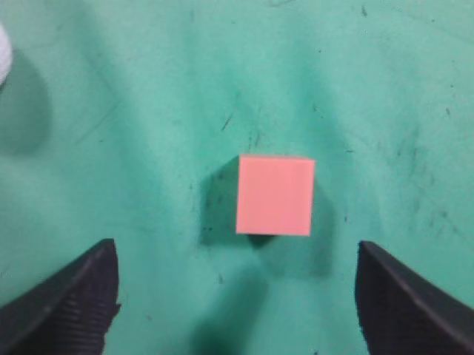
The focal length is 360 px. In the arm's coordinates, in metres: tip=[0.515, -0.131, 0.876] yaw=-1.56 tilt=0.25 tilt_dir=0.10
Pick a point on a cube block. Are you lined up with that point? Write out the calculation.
Cube block: at (275, 195)
Where the gripper would land: (235, 213)
Gap right in the picture ~ 0.016 m
Gap up in the picture ~ 0.007 m
Picture right, in the arm's axes = (cos(yaw), sin(yaw)) = (cos(-1.56), sin(-1.56)) = (0.011, -1.000)
Picture up, in the arm's axes = (-sin(yaw), cos(yaw)) = (1.000, 0.011)
Move = gap right * picture right + gap up * picture up = 0.016 * (0.011, -1.000) + 0.007 * (1.000, 0.011) = (0.007, -0.016) m
Goal = tip + move = (0.515, -0.131) + (0.007, -0.016) = (0.522, -0.147) m
Distance to move = sqrt(0.007**2 + (-0.016)**2) = 0.017 m
Lined up (within 0.02 m)? 0.017 < 0.02, so yes
